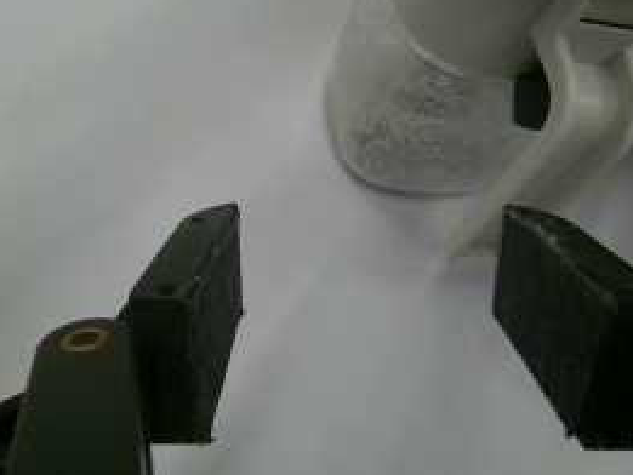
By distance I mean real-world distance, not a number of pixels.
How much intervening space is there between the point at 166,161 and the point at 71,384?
0.137m

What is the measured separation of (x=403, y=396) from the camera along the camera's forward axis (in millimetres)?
170

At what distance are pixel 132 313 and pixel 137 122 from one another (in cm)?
13.6

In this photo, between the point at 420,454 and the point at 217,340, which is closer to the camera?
the point at 217,340

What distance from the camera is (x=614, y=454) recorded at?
17.9 centimetres

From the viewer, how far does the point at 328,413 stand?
162 mm

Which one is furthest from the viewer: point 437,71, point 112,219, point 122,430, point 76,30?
point 76,30

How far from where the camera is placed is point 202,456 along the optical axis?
14.9 centimetres

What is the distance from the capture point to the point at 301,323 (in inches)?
6.80

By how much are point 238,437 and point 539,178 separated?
0.361 ft

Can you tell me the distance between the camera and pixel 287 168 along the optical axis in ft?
0.648

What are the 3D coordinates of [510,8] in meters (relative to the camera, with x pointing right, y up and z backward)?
(0.047, 0.056, -0.128)

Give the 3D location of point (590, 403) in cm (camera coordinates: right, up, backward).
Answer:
(4.0, -2.4, -7.6)

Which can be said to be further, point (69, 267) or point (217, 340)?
point (69, 267)

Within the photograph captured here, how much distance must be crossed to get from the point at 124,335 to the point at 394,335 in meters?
0.122

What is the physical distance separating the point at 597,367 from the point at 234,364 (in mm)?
112

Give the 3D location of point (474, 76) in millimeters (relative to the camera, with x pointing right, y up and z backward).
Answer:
(45, 46, -151)

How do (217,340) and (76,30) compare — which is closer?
(217,340)

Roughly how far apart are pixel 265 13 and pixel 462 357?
6.49 inches

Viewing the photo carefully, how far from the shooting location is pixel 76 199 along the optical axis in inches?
6.83

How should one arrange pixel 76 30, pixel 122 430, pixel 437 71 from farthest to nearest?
pixel 76 30
pixel 437 71
pixel 122 430

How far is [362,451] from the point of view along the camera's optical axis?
0.524ft

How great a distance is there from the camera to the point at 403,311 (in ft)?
0.602
